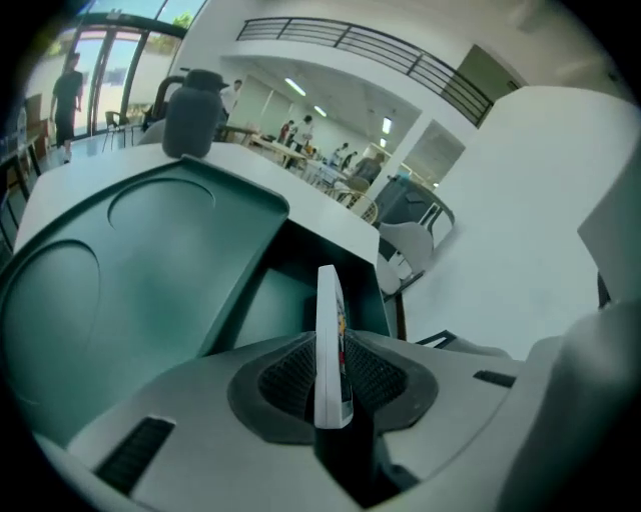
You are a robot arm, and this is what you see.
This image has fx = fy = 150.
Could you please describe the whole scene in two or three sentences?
In the foreground, a gripper holds a thin, mostly white object close to a green container on a white table, where a dark bottle also stands. Behind it is a bright indoor space with chairs, tables and several people. There are glass doors on the left and a balcony with a dark railing above.
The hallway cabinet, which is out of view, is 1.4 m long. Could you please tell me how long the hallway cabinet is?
The hallway cabinet is 1.4 m long.
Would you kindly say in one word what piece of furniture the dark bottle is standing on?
Table
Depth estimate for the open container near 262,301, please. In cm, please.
Roughly 14.4 centimeters.
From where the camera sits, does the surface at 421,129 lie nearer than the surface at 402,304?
No
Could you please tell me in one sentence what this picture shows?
A gripper holds a thin white object in front of an open green container on a white table, with a bright, spacious room and several people in the background.
